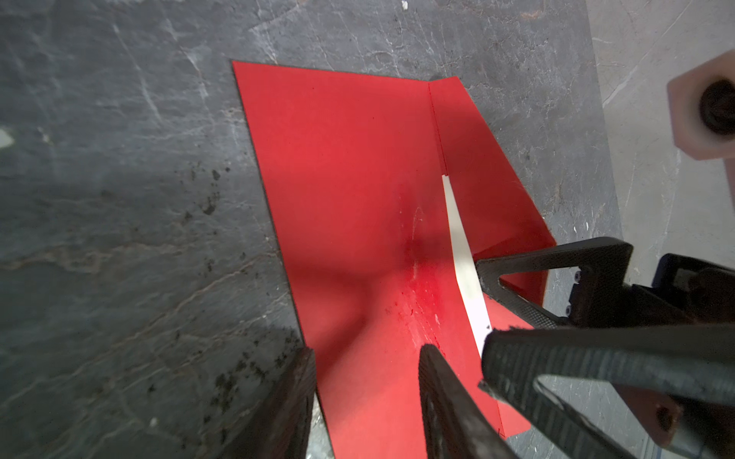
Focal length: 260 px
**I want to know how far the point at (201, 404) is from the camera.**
It's 7.8 centimeters away.

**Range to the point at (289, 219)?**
Roughly 9.8 centimeters from the viewpoint.

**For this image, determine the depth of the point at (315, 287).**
Close to 10.1 centimeters.

